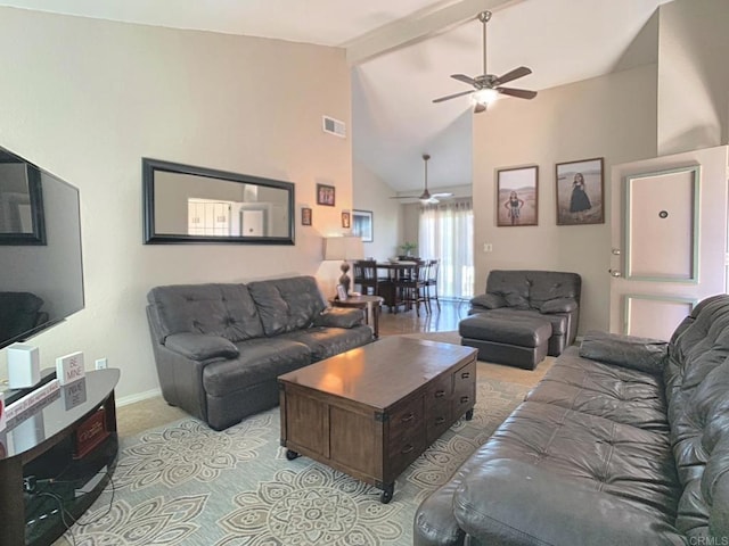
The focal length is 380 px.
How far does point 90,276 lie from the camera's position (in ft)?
9.27

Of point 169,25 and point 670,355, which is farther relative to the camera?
point 169,25

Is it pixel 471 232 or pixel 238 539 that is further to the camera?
pixel 471 232

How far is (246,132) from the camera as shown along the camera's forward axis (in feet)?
12.4

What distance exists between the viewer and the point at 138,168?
3033 mm

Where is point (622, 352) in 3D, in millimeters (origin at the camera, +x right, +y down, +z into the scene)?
(1627, 499, 2410)

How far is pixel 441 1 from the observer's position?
12.5 feet

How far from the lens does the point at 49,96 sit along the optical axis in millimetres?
2623

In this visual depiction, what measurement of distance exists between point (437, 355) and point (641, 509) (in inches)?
66.5

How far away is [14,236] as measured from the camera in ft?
5.78

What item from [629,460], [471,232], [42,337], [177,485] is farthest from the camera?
[471,232]

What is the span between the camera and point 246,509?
5.82 feet

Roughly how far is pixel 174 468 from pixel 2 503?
85 cm

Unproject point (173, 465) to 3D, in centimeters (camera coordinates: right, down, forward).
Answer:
(-106, 108, 213)

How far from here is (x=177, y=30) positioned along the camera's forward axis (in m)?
3.21

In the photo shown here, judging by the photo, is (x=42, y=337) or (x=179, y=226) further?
(x=179, y=226)

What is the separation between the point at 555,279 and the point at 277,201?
345cm

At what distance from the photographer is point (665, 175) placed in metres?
3.39

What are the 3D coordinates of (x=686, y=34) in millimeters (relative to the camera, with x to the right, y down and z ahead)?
(2919, -2165, 3467)

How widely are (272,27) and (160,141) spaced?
1.60 meters

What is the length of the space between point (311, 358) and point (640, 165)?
349cm

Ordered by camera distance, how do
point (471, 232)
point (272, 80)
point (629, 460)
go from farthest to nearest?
1. point (471, 232)
2. point (272, 80)
3. point (629, 460)

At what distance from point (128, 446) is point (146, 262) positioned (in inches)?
56.3
